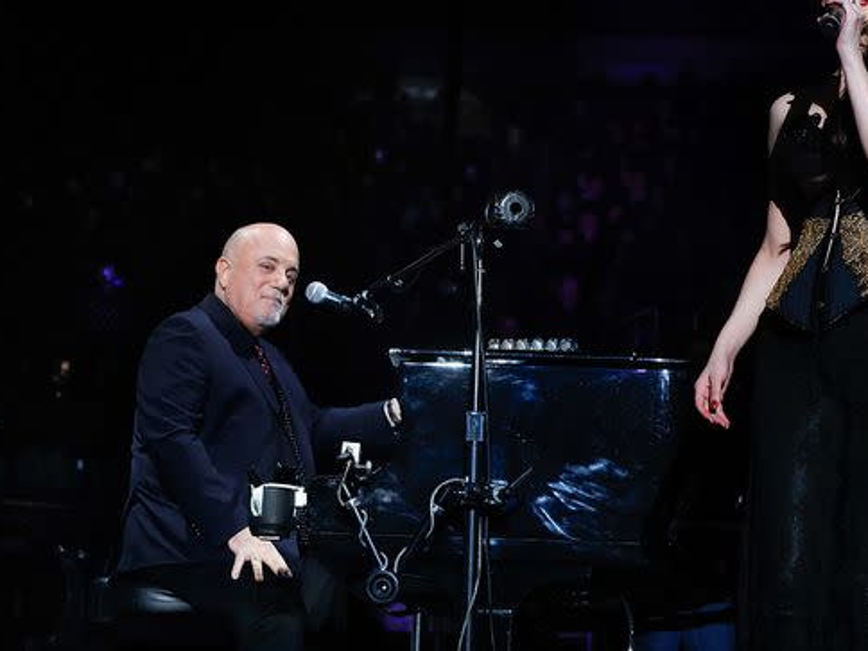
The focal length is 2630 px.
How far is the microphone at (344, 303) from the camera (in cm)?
621.9
